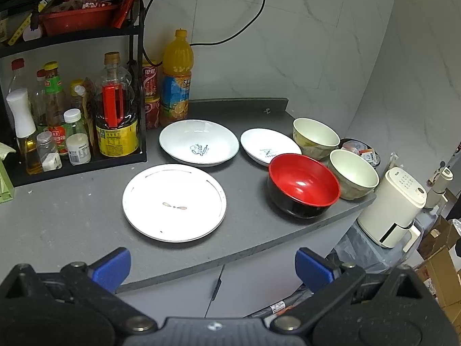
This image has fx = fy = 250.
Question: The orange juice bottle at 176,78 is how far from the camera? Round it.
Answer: approximately 59 centimetres

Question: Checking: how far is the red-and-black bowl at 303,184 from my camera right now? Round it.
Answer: approximately 56 centimetres

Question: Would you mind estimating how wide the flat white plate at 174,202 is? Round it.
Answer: approximately 20 centimetres

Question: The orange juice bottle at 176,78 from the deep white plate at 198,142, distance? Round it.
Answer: approximately 18 centimetres

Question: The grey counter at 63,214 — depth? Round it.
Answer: approximately 43 centimetres

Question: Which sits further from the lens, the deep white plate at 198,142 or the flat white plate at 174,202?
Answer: the deep white plate

